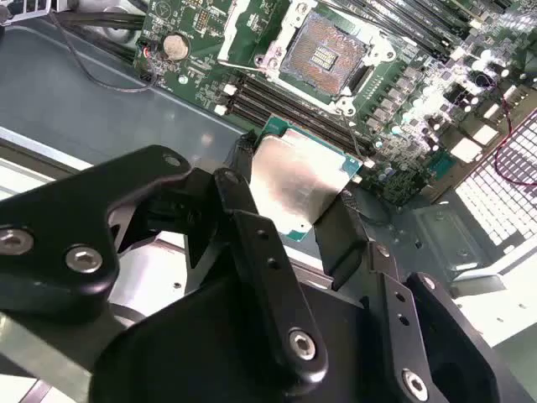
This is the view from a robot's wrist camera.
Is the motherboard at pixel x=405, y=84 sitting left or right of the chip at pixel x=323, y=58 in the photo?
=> right
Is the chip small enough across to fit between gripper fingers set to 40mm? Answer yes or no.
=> no
